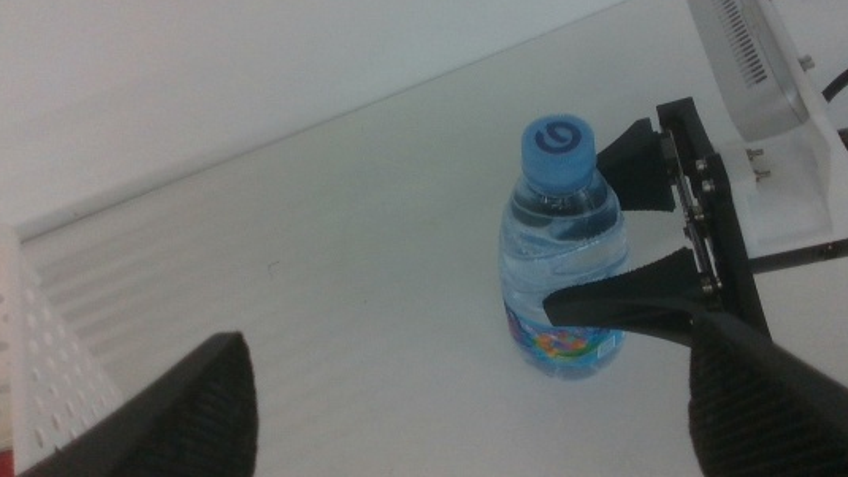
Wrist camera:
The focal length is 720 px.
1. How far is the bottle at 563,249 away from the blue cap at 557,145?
2.0 inches
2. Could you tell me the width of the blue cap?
1.2 inches
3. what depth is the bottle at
12.7 inches
